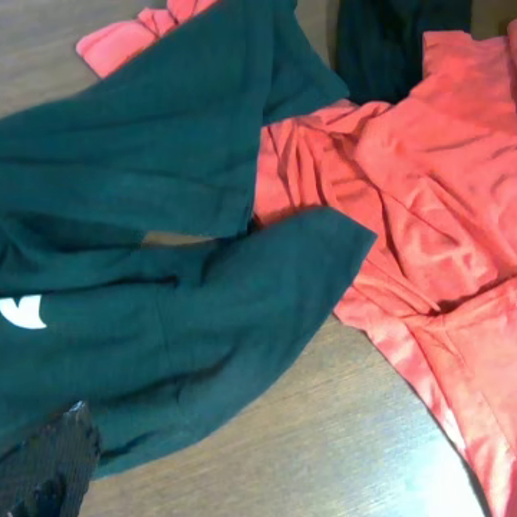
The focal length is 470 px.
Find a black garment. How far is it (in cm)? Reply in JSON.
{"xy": [157, 332], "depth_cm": 37.7}
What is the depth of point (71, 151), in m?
0.415
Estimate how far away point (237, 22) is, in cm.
44.3
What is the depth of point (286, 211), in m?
0.424
